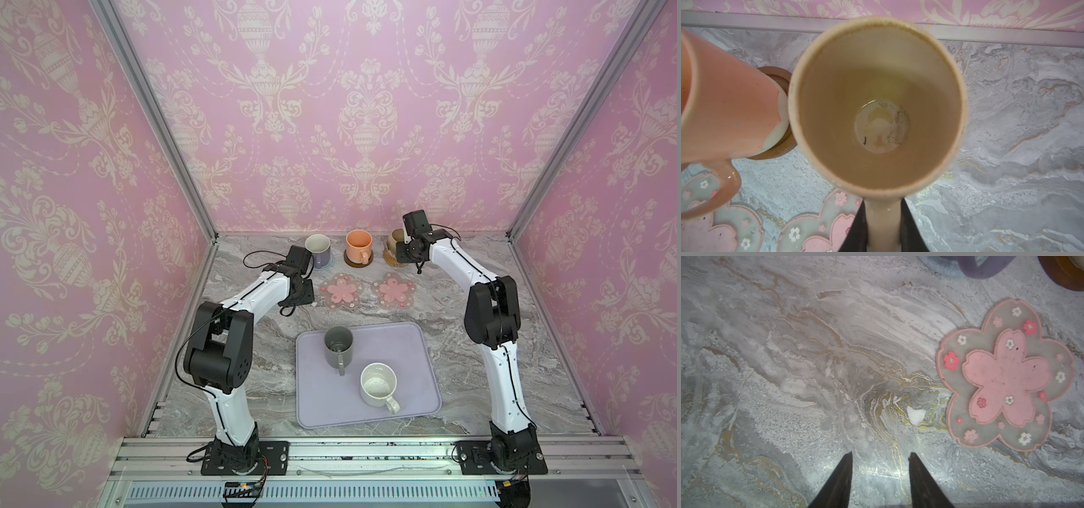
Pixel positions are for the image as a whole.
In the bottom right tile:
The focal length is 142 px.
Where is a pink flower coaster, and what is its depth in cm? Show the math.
Pixel: (1005, 376)
Opposite edges: (969, 328), (1042, 443)
Apparent size = √((1042 - 969)² + (443 - 328)²) = 136 px
Actual size ≈ 14.9 cm
Distance from the camera = focal length · actual size / apparent size = 142 · 14.9 / 136 = 15.6 cm
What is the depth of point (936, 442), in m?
0.15
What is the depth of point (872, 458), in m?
0.15
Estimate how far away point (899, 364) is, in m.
0.15
